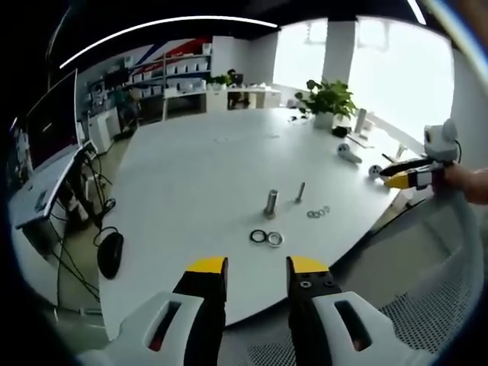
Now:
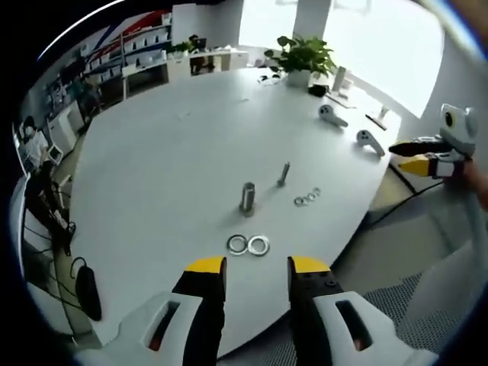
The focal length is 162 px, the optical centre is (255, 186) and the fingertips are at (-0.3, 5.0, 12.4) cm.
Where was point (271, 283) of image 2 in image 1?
[279, 270]
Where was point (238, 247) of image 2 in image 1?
[259, 239]
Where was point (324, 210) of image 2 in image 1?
[331, 223]
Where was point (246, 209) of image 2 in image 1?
[269, 211]
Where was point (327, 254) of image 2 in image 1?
[329, 255]
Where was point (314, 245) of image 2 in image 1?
[319, 247]
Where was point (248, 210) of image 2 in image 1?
[271, 213]
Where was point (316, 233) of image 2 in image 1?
[321, 239]
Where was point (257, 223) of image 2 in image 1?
[276, 224]
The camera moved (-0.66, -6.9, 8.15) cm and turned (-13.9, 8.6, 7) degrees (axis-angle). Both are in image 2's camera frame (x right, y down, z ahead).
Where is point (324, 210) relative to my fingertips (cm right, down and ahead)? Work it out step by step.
Match in image 1: (331, 223)
Lens distortion: small
With the camera's turn undone = (331, 223) rotated by (13.9, -8.6, -7) degrees = (303, 175)
Shift in y = 175 - 210 = -35 px
Pixels from centre = 175 - 186 = -11 px
Depth = (focal length * move down - pixels from centre * move ahead) / shift = (162 * (-6.9) - (-11) * 8.15) / (-35) = (-1117.8 - (-89.65)) / (-35) = -1028.15 / (-35) = 29.4 cm
Right of the camera: about 13.6 cm
Down from the camera: about 4.6 cm
Offset = (right, down, depth) - fingertips = (13.6, 4.6, 29.4) - (-0.3, 5.0, 12.4) = (13.9, -0.4, 17.0) cm
Between the fingers? no
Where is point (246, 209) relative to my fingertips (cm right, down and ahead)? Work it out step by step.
Match in image 1: (269, 211)
Lens distortion: small
With the camera's turn undone = (269, 211) rotated by (13.9, -8.6, -7) degrees = (245, 171)
Shift in y = 171 - 209 = -38 px
Pixels from centre = 171 - 186 = -15 px
Depth = (focal length * move down - pixels from centre * move ahead) / shift = (162 * (-6.9) - (-15) * 8.15) / (-38) = (-1117.8 - (-122.25)) / (-38) = -995.55 / (-38) = 26.2 cm
Right of the camera = (x - centre x) * depth / focal length = (246 - 255) * 26.2 / 162 = -1.5 cm
Down from the camera = (y - centre y) * depth / focal length = (209 - 186) * 26.2 / 162 = 3.7 cm
Offset = (right, down, depth) - fingertips = (-1.5, 3.7, 26.2) - (-0.3, 5.0, 12.4) = (-1.2, -1.3, 13.8) cm
Between the fingers? no
